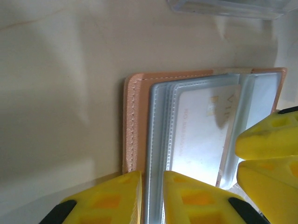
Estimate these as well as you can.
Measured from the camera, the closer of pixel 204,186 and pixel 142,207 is pixel 204,186.
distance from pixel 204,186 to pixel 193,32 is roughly 2.9 inches
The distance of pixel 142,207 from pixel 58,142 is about 2.5 inches.
